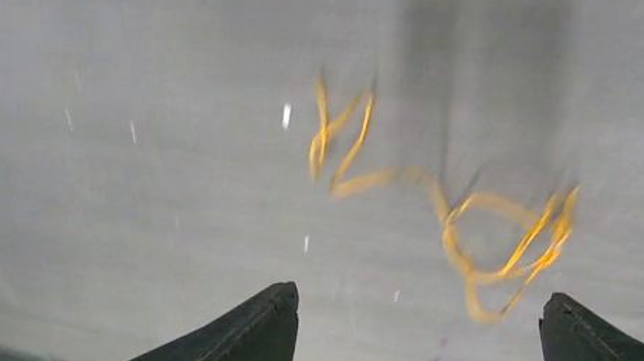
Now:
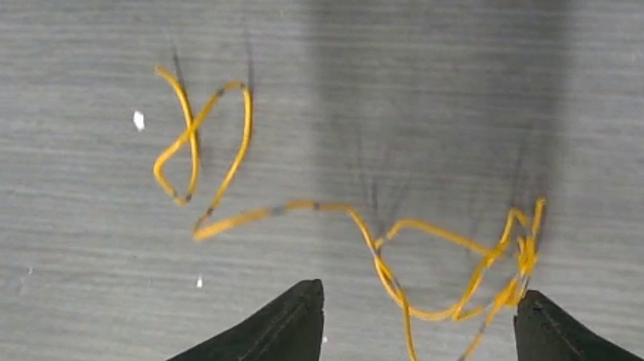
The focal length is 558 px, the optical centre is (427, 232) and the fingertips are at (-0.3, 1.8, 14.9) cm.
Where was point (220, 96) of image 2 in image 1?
[356, 104]
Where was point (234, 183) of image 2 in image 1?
[352, 165]
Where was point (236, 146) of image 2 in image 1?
[356, 136]
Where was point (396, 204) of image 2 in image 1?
[468, 187]
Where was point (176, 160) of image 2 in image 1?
[314, 147]
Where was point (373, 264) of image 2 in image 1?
[444, 232]
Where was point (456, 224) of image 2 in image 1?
[509, 205]
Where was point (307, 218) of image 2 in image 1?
[400, 194]
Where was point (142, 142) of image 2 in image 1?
[300, 131]
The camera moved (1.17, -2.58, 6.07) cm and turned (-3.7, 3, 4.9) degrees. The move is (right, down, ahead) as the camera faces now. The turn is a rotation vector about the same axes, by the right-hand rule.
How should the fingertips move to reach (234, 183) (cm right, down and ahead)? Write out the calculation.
Match in image 1: (352, 165)
Lens distortion: small
Corrected for the turn = (352, 165) rotated by (3.7, -3, -4.9) degrees = (314, 135)
Disparity in x = 314 - 234 = 80 px
Pixels from centre = 314 - 427 = -113 px
Depth = (focal length * move right - pixels from centre * move ahead) / disparity = (558 * 1.17 - (-113) * 6.07) / 80 = (652.86 - (-685.91)) / 80 = 1338.77 / 80 = 16.7 cm
Right of the camera = (x - centre x) * depth / focal length = (234 - 427) * 16.7 / 558 = -5.8 cm
Down from the camera = (y - centre y) * depth / focal length = (183 - 232) * 16.7 / 558 = -1.5 cm
From the fingertips = (right, down, depth) - fingertips = (-5.8, -1.5, 16.7) - (-0.3, 1.8, 14.9) = (-5.5, -3.3, 1.8) cm
If I closed now, would that point be between the fingertips? no
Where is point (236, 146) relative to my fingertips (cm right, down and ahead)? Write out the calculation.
Match in image 1: (356, 136)
Lens distortion: small
Corrected for the turn = (356, 136) rotated by (3.7, -3, -4.9) degrees = (315, 105)
Disparity in x = 315 - 236 = 79 px
Pixels from centre = 315 - 427 = -112 px
Depth = (focal length * move right - pixels from centre * move ahead) / disparity = (558 * 1.17 - (-112) * 6.07) / 79 = (652.86 - (-679.84)) / 79 = 1332.7 / 79 = 16.9 cm
Right of the camera = (x - centre x) * depth / focal length = (236 - 427) * 16.9 / 558 = -5.8 cm
Down from the camera = (y - centre y) * depth / focal length = (146 - 232) * 16.9 / 558 = -2.6 cm
From the fingertips = (right, down, depth) - fingertips = (-5.8, -2.6, 16.9) - (-0.3, 1.8, 14.9) = (-5.5, -4.4, 2.0) cm
If I closed now, would that point be between the fingertips? no
